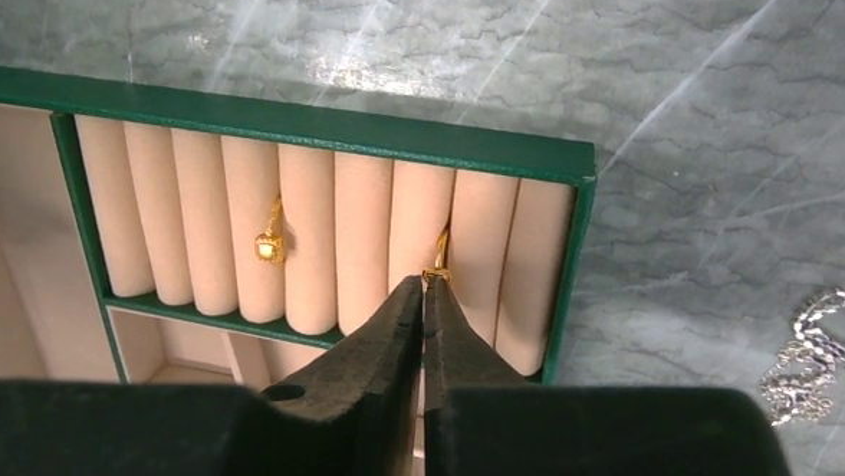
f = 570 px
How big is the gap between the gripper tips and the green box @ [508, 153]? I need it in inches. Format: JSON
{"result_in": 1.7}
